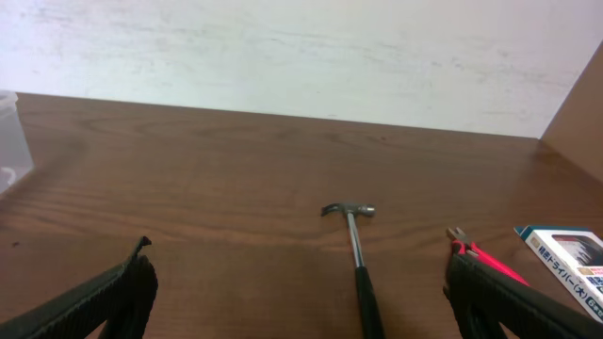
From where this photo was taken, how far away is pixel (376, 188), in metres?
About 0.434 m from the camera.
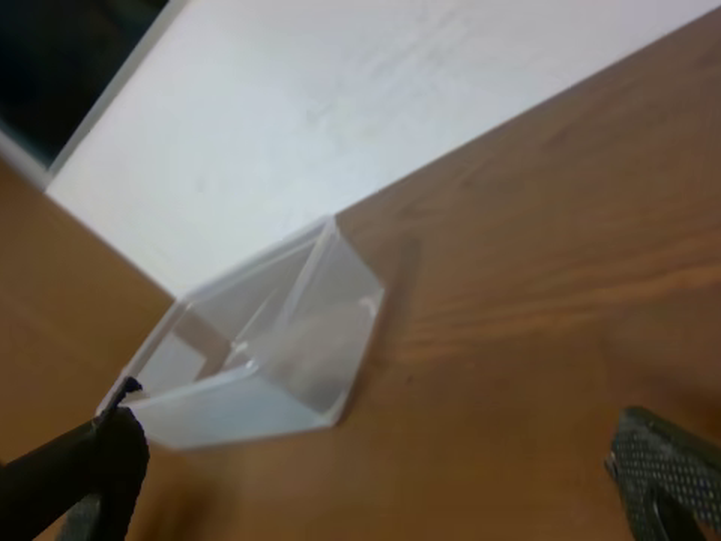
From where this photo was taken, how far away is pixel (421, 217), in metres?
About 0.564 m from the camera.
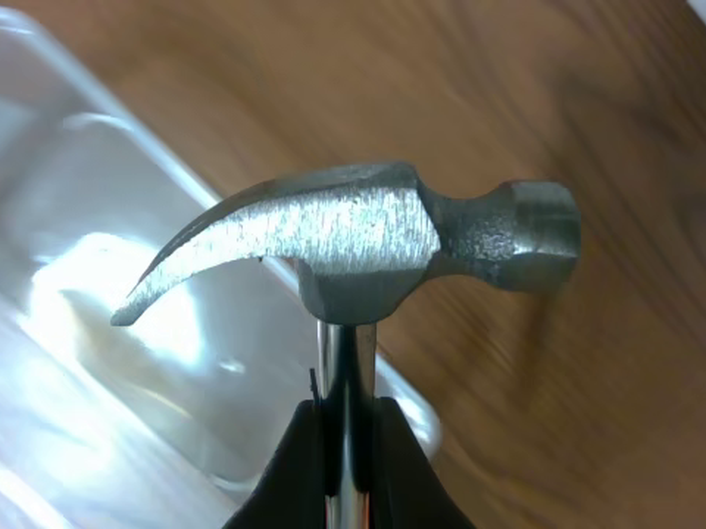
From where this photo was taken, how far away is pixel (31, 296), in metres?
About 0.332 m from the camera.
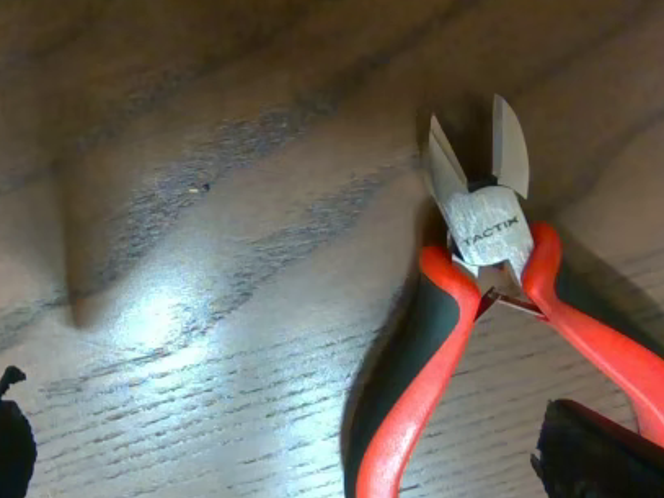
From where this photo was taken, how far away is pixel (433, 485), in metres?
About 0.137 m from the camera.
